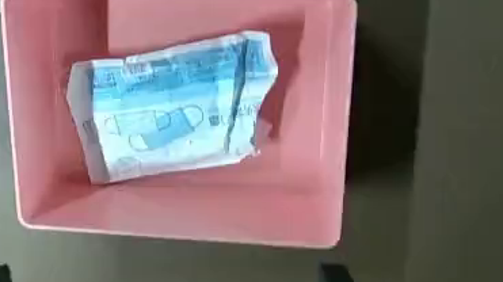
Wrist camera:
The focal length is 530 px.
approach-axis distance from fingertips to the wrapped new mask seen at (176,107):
41.5 cm
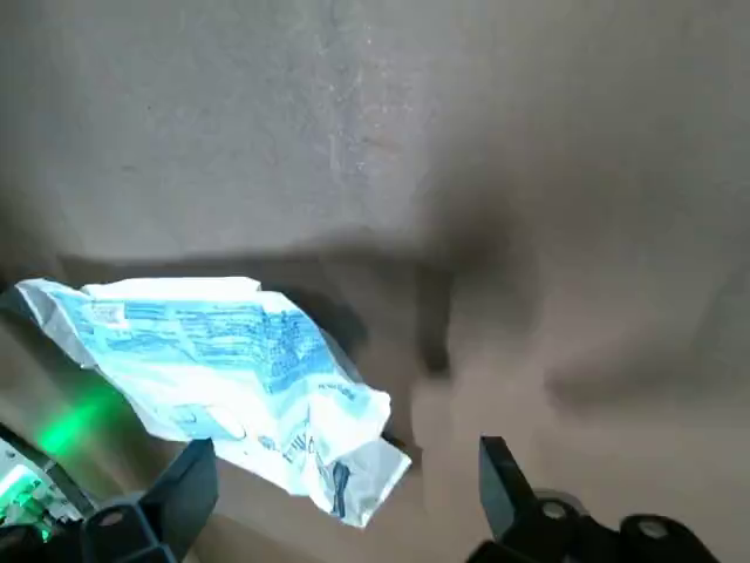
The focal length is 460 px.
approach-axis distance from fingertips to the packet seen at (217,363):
3.8 cm
